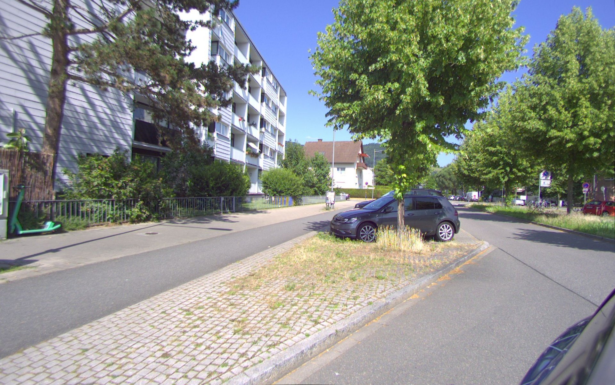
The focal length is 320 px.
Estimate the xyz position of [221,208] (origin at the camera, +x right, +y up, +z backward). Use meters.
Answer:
(-4.25, -1.00, -16.61)

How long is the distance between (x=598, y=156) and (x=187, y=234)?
1737 centimetres

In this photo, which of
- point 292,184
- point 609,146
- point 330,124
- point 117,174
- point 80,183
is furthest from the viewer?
point 292,184

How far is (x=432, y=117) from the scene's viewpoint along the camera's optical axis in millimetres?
7997

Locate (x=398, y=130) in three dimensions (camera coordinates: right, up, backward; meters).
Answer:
(2.24, 1.32, -7.49)

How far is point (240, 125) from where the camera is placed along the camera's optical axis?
27.5 metres

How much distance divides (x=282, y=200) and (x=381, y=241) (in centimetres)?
1710

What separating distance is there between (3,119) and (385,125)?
13.7 metres

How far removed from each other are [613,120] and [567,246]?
7.94m

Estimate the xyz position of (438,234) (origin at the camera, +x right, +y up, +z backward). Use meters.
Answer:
(4.27, -1.37, -10.02)

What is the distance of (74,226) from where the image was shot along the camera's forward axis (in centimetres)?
849

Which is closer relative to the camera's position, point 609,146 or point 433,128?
point 433,128

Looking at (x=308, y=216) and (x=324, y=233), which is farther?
(x=308, y=216)

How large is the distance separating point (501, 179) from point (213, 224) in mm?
24742

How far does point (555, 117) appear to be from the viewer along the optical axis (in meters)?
14.6

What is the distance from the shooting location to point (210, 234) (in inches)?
358

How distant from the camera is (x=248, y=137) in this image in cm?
3037

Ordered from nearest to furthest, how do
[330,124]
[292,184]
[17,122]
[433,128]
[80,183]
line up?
[433,128] < [330,124] < [80,183] < [17,122] < [292,184]

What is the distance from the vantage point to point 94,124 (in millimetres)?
15039

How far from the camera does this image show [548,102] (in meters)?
15.4

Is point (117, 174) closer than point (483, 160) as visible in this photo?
Yes

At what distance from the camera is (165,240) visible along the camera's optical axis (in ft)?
25.9

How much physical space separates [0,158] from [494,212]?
2849 cm
